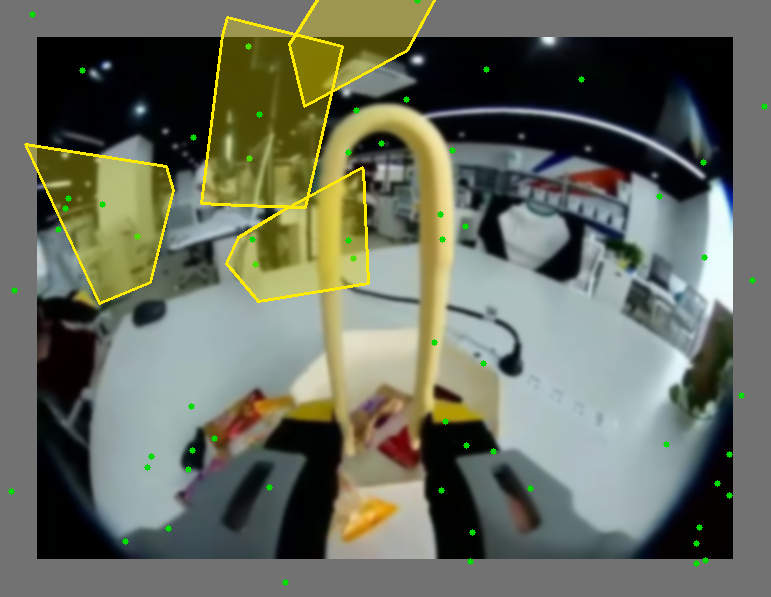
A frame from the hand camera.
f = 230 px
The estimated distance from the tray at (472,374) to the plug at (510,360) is 0.071 m.
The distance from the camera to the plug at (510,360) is 0.262 m.
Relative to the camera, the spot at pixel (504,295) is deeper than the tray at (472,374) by 0.256 m.
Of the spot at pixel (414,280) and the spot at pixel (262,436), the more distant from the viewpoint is the spot at pixel (414,280).
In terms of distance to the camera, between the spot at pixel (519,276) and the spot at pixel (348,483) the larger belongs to the spot at pixel (519,276).
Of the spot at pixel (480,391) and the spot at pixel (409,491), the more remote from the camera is the spot at pixel (480,391).
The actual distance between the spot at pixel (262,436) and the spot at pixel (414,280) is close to 0.441 m.
